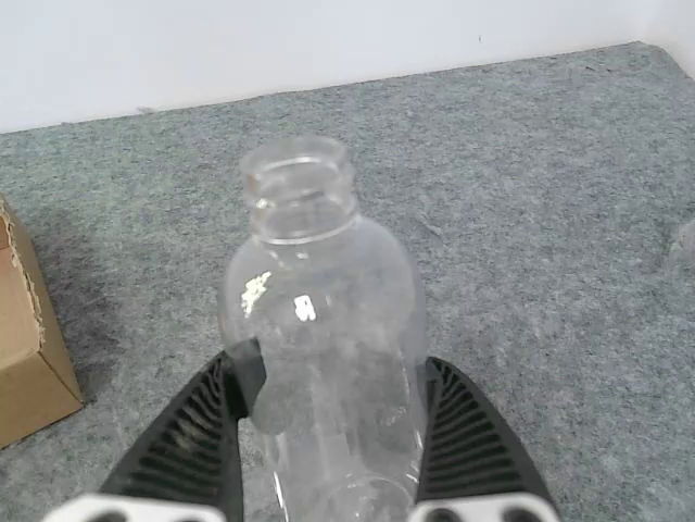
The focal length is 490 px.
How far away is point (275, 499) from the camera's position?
224 millimetres

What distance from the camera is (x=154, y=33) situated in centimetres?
41.8

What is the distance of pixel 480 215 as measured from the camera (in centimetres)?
36.1

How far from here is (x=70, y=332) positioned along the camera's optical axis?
28.9cm

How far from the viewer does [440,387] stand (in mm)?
112

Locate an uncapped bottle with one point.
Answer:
(326, 315)

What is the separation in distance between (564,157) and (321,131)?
0.208m

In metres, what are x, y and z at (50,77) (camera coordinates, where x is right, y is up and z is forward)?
(-0.262, 0.157, 0.418)

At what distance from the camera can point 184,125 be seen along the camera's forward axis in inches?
17.49

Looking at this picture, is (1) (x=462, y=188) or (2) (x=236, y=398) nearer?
(2) (x=236, y=398)

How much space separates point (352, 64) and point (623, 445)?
15.74 inches

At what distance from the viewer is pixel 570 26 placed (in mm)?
529

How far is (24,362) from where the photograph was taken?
214mm

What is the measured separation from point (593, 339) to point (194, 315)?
0.237 meters

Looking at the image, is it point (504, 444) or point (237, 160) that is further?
point (237, 160)

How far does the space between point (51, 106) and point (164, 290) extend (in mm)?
248

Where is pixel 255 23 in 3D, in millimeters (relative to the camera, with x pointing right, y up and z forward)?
(-90, 211, 435)

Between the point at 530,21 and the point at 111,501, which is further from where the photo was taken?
the point at 530,21
